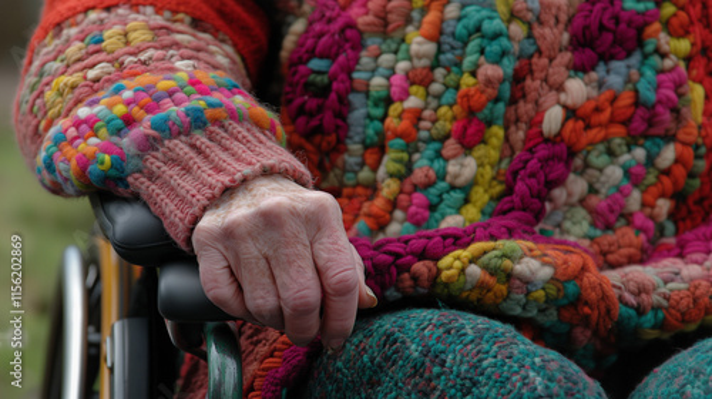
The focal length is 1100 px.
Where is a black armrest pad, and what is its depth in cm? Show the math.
Location: (134, 230)
Opposite edges: (91, 195), (171, 258)
Span in the image = √((171 − 91)² + (258 − 195)²) = 102 px
Actual span ≈ 5.9 cm
Depth = focal length × actual span / span in the image = 1100 × 5.9 / 102 = 63.6 cm
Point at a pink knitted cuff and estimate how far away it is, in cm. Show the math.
Location: (208, 173)
Opposite edges: (141, 197), (279, 146)
Span in the image = √((279 − 141)² + (197 − 146)²) = 147 px
Actual span ≈ 8.7 cm
Depth = focal length × actual span / span in the image = 1100 × 8.7 / 147 = 65.1 cm
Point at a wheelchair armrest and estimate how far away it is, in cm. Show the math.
Location: (155, 252)
Opposite edges: (100, 193), (211, 321)
Span in the image = √((211 − 100)² + (321 − 193)²) = 169 px
Actual span ≈ 9.8 cm
Depth = focal length × actual span / span in the image = 1100 × 9.8 / 169 = 63.8 cm
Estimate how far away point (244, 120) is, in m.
0.673
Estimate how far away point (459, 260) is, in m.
0.678
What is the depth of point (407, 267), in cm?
68.2
